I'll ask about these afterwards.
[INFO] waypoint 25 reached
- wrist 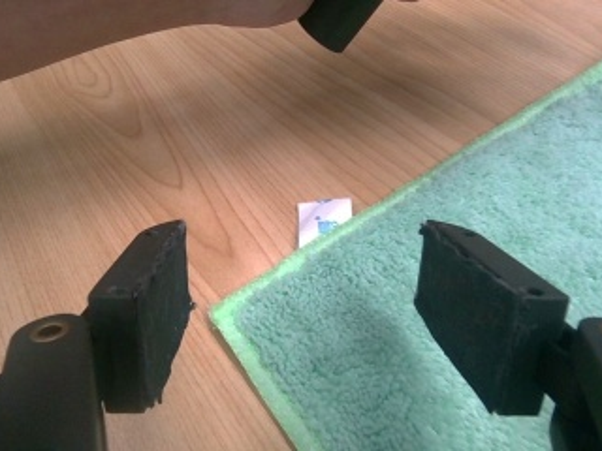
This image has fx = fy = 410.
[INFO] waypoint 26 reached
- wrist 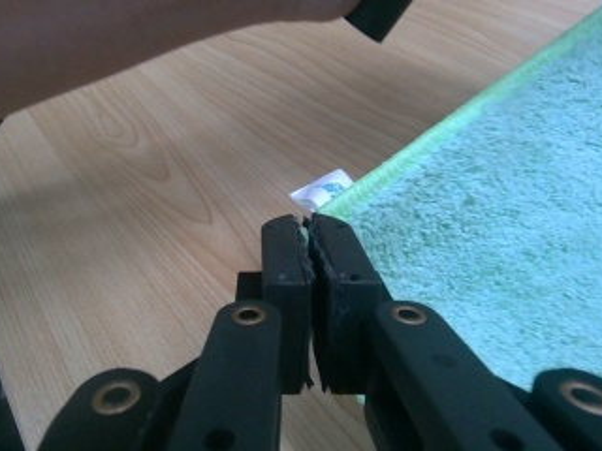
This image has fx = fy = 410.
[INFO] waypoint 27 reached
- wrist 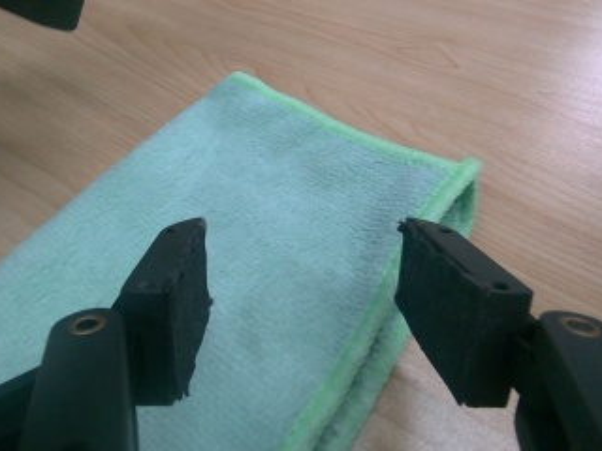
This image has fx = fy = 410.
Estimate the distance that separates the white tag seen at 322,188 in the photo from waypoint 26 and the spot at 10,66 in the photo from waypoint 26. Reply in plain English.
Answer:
That's roughly 13.2 centimetres.
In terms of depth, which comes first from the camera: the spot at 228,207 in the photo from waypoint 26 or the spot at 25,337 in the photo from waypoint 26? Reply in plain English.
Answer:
The spot at 25,337 in the photo from waypoint 26.
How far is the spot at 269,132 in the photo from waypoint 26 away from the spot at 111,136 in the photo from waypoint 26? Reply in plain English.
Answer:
Around 9.3 centimetres, point to point.
